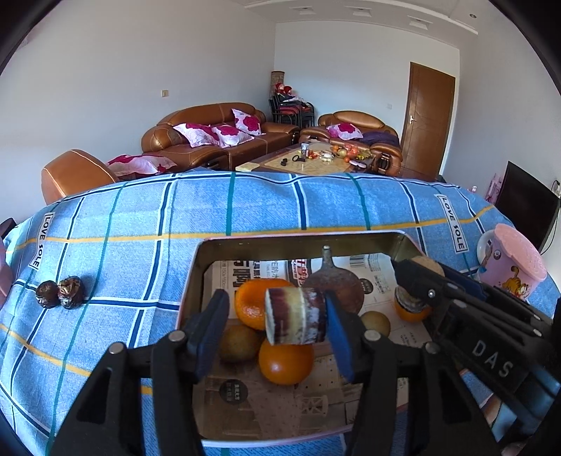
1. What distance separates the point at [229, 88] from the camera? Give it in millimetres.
2661 millimetres
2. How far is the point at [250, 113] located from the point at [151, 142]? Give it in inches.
65.8 inches
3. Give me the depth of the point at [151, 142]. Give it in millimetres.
1810 millimetres
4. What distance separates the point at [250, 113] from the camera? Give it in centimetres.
286.6 centimetres
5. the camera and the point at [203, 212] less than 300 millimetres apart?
yes
